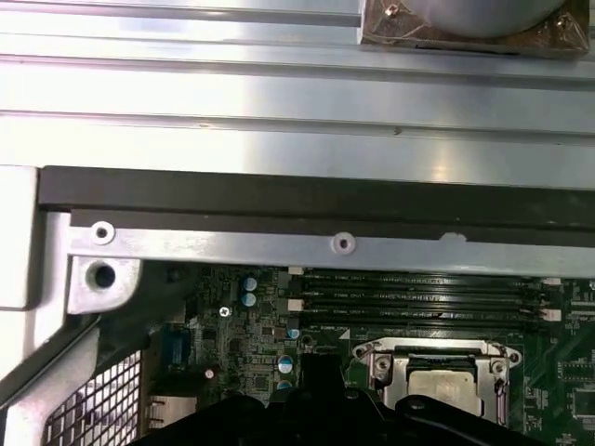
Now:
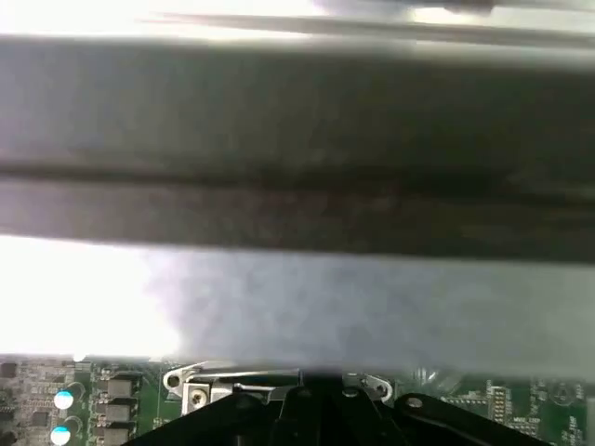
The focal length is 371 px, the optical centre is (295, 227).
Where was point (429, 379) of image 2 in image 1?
[552, 347]
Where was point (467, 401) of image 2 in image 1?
[577, 365]
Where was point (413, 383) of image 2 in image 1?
[536, 352]
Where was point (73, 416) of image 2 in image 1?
[285, 380]
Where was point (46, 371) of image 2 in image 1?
[263, 347]
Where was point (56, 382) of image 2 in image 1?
[270, 355]
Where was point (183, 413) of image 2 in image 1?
[372, 375]
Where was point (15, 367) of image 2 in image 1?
[239, 344]
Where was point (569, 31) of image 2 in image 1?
out of view
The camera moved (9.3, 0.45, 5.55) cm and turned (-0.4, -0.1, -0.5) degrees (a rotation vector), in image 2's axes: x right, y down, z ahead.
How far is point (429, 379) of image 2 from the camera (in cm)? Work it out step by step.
Same point in image 1: (552, 347)
Lens distortion: small
Without the rotation = (552, 347) rotated by (0.4, 0.1, 0.5) degrees = (551, 347)
Shift in x = 551 - 429 = 122 px
Pixels from centre = 551 - 295 = 256 px
Depth = (focal length * move right - pixels from centre * move ahead) / shift = (371 * 9.3 - 256 * 5.55) / 122 = (3450.3 - 1420.8) / 122 = 2029.5 / 122 = 16.6 cm
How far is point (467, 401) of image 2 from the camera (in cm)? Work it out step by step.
Same point in image 1: (577, 365)
Lens distortion: small
Without the rotation = (577, 365) rotated by (0.4, 0.1, 0.5) degrees = (576, 365)
Shift in x = 576 - 467 = 109 px
Pixels from centre = 576 - 295 = 281 px
Depth = (focal length * move right - pixels from centre * move ahead) / shift = (371 * 9.3 - 281 * 5.55) / 109 = (3450.3 - 1559.55) / 109 = 1890.75 / 109 = 17.3 cm
